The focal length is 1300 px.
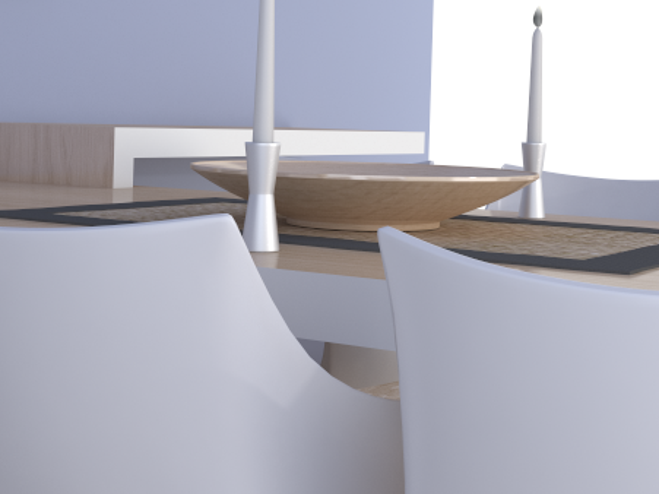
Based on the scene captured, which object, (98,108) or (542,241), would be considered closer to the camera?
(542,241)

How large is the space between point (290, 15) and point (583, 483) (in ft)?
10.3

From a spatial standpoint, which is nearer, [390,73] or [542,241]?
[542,241]

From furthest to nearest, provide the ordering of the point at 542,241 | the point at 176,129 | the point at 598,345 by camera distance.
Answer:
the point at 176,129, the point at 542,241, the point at 598,345

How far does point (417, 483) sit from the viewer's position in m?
0.99

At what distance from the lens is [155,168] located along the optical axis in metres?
3.41

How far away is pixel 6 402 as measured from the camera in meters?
1.14

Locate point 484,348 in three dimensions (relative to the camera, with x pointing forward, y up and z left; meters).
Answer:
(0.89, -0.07, -0.11)

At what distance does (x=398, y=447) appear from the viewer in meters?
1.29

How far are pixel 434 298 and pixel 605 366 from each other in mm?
144

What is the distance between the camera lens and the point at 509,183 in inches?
66.5

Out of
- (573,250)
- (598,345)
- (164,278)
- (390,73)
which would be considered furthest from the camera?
(390,73)

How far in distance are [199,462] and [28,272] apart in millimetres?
213

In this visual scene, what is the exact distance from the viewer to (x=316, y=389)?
1161 mm

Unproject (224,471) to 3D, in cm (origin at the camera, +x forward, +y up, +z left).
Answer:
(110, -19, 9)

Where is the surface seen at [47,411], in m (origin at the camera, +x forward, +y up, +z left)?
(1.12, -0.14, 0.24)

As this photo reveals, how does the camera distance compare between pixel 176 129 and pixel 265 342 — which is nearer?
pixel 265 342

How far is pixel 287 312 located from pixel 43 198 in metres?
1.06

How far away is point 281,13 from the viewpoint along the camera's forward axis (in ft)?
12.6

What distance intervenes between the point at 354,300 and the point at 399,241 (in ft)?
1.09

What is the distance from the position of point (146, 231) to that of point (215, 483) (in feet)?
0.72

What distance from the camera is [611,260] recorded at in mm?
1445

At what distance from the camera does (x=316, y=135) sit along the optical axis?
3.21 metres
